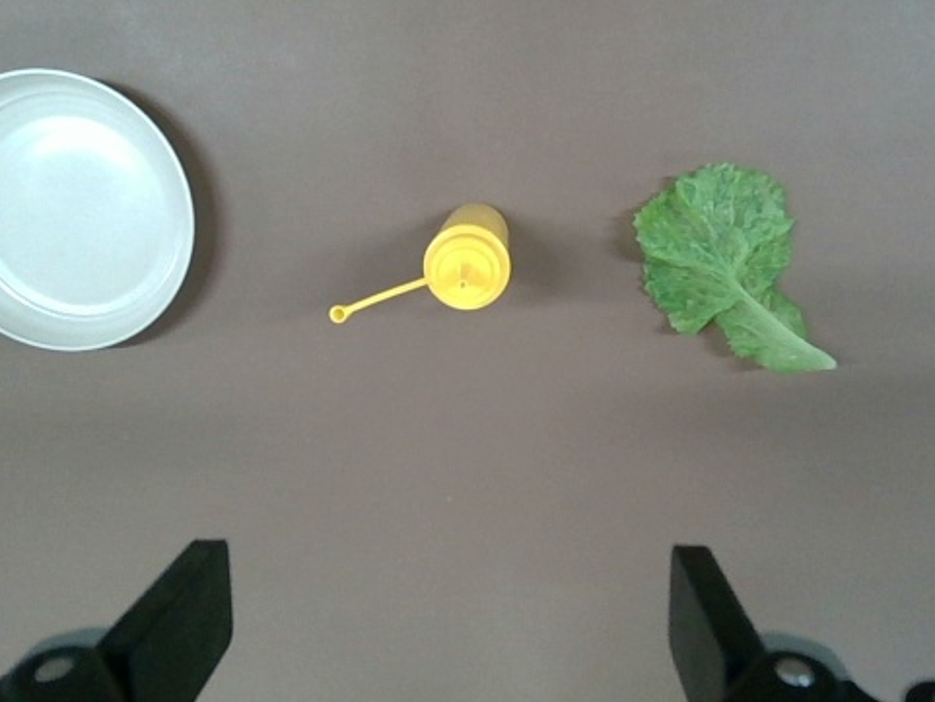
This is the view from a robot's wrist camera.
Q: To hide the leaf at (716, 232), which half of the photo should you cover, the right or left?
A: Right.
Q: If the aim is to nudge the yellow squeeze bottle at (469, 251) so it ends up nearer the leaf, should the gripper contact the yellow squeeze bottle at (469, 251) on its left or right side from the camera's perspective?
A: Left.
